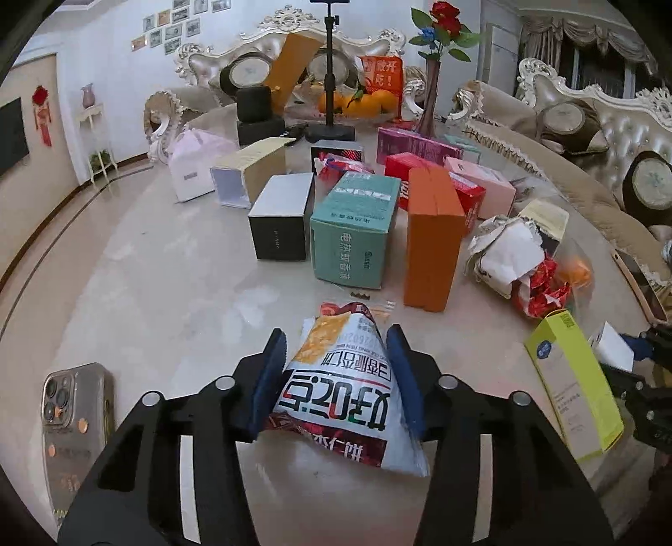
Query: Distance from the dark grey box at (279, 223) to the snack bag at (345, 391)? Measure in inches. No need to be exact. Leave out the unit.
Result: 5
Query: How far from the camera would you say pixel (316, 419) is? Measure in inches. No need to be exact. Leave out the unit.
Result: 3
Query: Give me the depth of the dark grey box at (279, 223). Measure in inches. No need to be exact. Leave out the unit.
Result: 7
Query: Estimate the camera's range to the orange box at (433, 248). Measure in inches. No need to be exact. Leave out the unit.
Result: 5
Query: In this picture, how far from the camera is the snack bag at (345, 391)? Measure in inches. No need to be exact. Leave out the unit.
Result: 3
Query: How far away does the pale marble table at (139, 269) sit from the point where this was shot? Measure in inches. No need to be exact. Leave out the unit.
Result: 7
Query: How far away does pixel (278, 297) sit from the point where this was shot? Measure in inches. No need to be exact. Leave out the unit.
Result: 7
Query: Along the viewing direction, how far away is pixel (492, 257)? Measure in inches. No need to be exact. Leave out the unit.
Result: 6
